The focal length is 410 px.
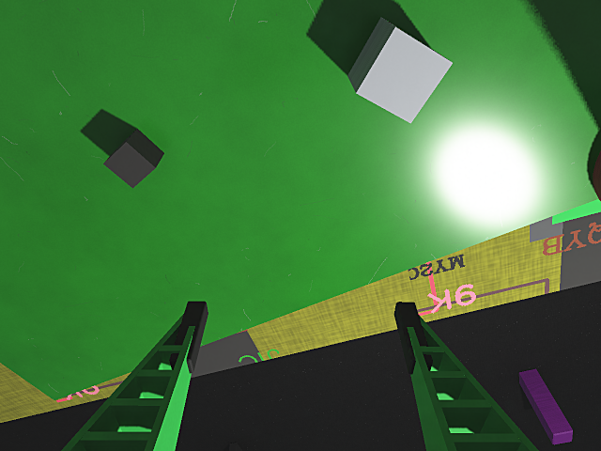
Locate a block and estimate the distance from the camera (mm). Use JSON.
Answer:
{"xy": [397, 70], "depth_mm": 201}

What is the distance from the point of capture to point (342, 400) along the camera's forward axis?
1.807 metres

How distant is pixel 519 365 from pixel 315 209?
5.875 feet

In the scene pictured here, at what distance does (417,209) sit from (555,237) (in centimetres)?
11.3

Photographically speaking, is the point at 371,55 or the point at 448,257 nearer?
the point at 371,55

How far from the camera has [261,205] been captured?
0.281 meters

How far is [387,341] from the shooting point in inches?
62.92

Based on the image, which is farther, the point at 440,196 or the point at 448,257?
the point at 448,257

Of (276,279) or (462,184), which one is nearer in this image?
(462,184)

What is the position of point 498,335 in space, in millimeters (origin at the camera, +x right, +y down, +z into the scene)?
(772, 431, 1600)

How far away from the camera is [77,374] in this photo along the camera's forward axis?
1.231 ft

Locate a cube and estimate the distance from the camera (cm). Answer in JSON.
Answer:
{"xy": [134, 159], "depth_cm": 23.6}

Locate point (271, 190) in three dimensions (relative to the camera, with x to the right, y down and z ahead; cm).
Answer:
(-1.9, -2.4, 27.5)

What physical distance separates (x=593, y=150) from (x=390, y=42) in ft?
0.553

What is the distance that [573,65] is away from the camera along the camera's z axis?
23.5 cm

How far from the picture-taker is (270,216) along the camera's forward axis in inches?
11.27

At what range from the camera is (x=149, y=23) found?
21.7 cm

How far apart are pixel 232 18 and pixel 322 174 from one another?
105 mm

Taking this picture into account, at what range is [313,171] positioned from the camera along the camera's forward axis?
0.879 feet
